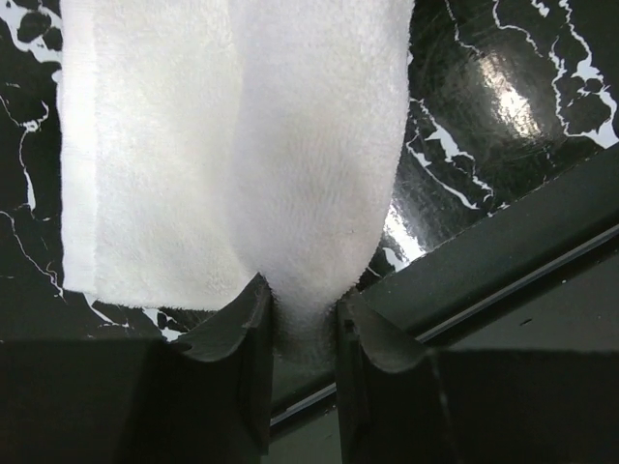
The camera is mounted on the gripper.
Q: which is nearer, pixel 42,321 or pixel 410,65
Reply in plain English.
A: That would be pixel 410,65.
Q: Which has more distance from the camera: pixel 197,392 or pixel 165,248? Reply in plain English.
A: Pixel 165,248 is the farther one.
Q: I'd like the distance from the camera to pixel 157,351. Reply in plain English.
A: About 4.0 cm.
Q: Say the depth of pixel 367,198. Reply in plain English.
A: It's about 11.7 cm away.
